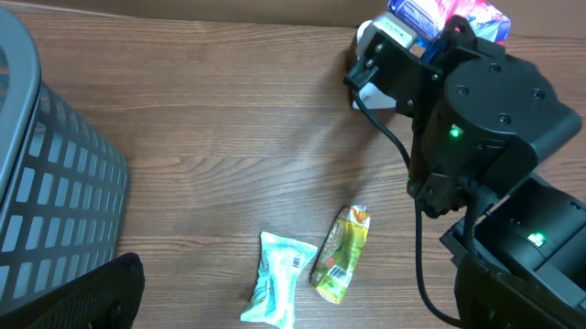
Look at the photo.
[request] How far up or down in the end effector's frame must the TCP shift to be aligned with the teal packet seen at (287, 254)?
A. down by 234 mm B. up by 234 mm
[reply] A.
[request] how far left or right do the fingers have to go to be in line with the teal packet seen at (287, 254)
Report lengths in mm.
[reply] Left by 11 mm
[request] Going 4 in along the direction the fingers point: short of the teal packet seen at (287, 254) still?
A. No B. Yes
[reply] B.
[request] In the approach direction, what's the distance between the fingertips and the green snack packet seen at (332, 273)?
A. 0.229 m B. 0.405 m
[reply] A.
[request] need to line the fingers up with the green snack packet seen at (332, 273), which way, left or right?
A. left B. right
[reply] B.
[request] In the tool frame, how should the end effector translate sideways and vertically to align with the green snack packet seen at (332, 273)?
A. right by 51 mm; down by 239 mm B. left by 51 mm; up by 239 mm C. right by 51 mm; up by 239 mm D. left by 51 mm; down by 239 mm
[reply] A.
